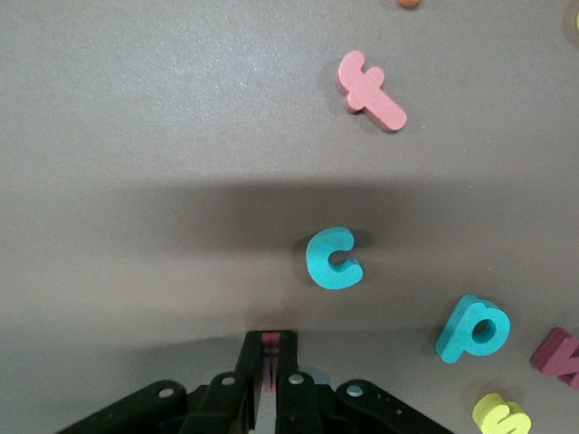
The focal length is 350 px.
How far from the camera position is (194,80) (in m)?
0.130

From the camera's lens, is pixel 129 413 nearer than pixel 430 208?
Yes

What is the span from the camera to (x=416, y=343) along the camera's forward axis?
15.9 centimetres

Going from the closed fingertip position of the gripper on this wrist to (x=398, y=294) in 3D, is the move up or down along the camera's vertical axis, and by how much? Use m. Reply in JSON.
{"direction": "up", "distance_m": 0.030}

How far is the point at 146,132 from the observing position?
13.4 cm

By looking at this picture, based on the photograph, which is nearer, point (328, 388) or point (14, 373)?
point (328, 388)

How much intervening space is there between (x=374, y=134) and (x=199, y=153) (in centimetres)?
6.9

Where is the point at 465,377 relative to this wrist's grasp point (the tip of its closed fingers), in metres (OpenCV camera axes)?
(0.092, 0.012, 0.000)

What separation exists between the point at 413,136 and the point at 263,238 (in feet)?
0.238

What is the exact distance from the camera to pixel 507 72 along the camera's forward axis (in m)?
0.135

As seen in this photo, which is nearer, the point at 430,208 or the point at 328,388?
the point at 328,388

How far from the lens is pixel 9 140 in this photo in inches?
5.19

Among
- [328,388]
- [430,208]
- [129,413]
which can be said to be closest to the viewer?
[129,413]

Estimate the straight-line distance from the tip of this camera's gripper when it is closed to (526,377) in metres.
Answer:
0.124

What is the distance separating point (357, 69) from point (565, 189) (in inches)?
4.06

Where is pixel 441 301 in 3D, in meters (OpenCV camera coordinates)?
(0.066, 0.036, 0.155)

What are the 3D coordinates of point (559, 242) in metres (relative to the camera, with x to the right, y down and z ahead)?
(0.117, 0.010, 0.152)

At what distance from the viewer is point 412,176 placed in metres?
0.142

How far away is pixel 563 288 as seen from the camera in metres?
0.157

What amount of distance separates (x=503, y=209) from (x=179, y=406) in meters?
0.144

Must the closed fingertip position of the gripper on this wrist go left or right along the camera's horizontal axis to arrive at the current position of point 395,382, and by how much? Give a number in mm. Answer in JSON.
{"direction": "right", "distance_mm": 59}

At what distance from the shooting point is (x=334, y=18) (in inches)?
5.04

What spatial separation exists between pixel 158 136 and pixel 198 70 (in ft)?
0.094

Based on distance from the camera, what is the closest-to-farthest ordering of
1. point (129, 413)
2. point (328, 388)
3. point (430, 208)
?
1. point (129, 413)
2. point (328, 388)
3. point (430, 208)

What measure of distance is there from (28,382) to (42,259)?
0.193ft

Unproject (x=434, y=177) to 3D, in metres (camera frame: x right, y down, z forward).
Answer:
(0.058, -0.018, 0.143)

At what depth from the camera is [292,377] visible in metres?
0.119
